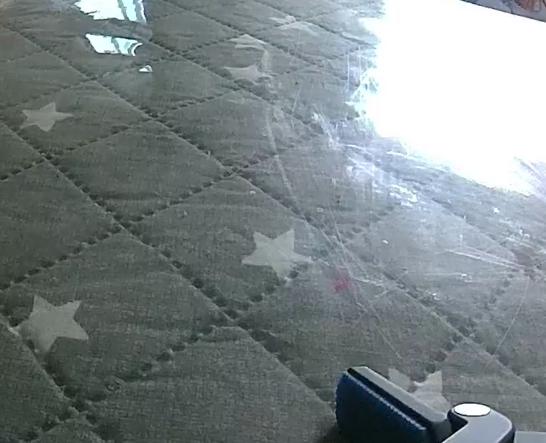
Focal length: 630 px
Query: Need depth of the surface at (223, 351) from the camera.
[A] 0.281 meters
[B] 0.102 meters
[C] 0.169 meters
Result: C
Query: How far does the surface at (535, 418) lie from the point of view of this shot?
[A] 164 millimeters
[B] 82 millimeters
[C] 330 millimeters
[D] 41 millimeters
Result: A
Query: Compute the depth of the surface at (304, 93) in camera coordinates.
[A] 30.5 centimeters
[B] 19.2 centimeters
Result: A
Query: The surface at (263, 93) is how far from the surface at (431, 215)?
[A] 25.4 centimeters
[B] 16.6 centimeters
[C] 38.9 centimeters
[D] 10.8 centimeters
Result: D
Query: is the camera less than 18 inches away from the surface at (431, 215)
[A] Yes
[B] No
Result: A
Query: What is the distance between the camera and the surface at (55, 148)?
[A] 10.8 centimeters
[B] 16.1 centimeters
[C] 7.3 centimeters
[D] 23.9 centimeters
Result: D
